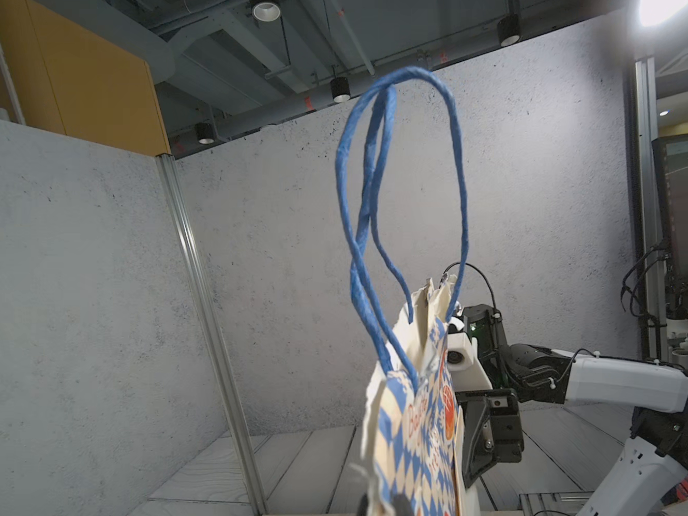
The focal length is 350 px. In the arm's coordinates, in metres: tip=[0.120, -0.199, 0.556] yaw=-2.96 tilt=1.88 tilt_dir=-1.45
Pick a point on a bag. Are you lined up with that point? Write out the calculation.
Bag: at (411, 426)
Where the gripper would land, going straight down: (374, 502)
Offset right in the picture ≈ 0.014 m
Offset up in the picture ≈ 0.032 m
Picture right, in the arm's axes = (cos(yaw), sin(yaw)) = (cos(-2.96), sin(-2.96)) = (-0.984, -0.181)
Picture up, in the arm's axes = (-sin(yaw), cos(yaw)) = (0.181, -0.984)
Move = offset right * picture right + offset up * picture up = 0.014 * (-0.984, -0.181) + 0.032 * (0.181, -0.984) = (-0.008, -0.034) m
Target = tip + move = (0.120, -0.199) + (-0.008, -0.034) = (0.112, -0.233) m
Length of the move = sqrt((-0.008)^2 + (-0.034)^2) = 0.035 m
Lined up (within 0.02 m)? 0.035 >= 0.02, so no
